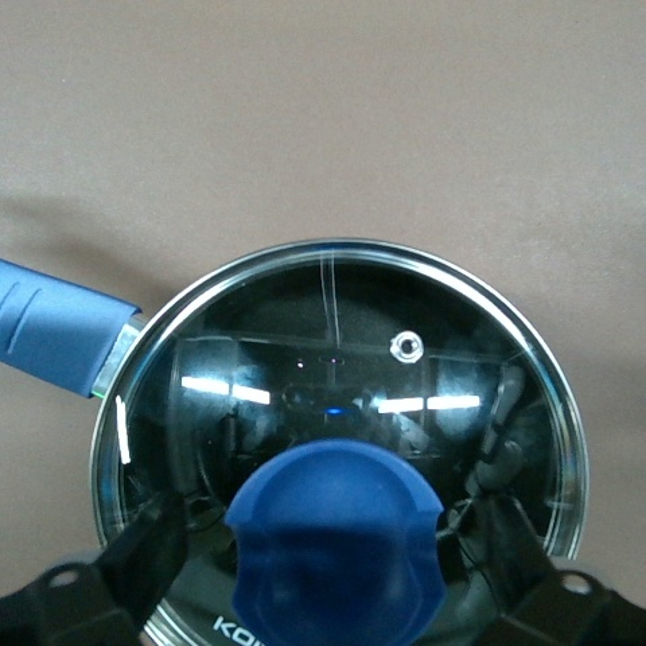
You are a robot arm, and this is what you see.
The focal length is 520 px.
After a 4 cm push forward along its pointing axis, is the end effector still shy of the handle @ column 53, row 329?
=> No
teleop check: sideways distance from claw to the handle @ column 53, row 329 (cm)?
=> 9.7 to the left
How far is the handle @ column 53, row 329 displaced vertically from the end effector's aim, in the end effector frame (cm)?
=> 6.1 up
